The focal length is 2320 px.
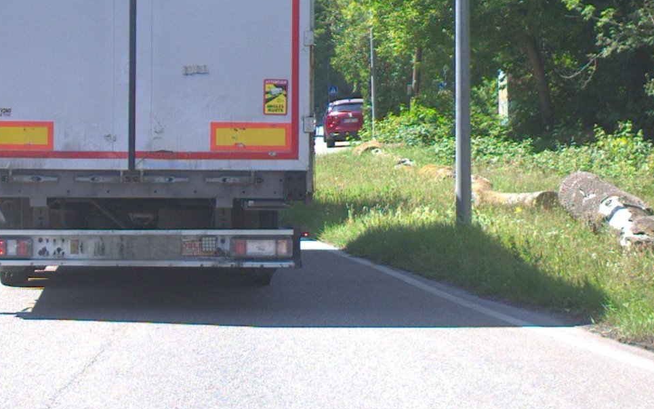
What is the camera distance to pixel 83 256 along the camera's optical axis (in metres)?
16.1

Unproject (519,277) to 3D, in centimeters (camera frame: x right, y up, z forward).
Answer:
(152, -57, 1850)

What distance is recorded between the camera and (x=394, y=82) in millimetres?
60532

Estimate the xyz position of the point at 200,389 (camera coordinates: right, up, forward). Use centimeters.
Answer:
(-66, -96, 1217)

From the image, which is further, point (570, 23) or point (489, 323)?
point (570, 23)

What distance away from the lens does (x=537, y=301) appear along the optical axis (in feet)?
57.3

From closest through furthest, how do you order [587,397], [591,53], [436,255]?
[587,397] < [436,255] < [591,53]

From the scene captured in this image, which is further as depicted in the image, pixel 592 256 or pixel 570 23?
pixel 570 23

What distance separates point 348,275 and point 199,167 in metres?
4.63

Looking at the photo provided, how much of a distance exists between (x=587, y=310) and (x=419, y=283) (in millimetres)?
2867

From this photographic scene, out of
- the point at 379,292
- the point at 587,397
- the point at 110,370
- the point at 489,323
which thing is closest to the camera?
the point at 587,397

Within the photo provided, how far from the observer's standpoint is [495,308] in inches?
685

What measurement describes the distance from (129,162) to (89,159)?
0.27 metres

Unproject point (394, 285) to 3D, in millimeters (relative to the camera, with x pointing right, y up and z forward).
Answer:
(561, -670, 19289)

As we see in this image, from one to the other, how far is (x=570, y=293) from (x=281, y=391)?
526cm

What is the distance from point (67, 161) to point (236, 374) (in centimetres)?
322

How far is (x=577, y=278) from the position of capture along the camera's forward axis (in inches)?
729

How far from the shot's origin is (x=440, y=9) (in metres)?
52.3

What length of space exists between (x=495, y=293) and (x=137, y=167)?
3.85 m

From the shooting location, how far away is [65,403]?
11.7 meters

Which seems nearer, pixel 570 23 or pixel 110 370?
pixel 110 370

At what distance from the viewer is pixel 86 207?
18.3 m

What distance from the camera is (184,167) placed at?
15.9 m
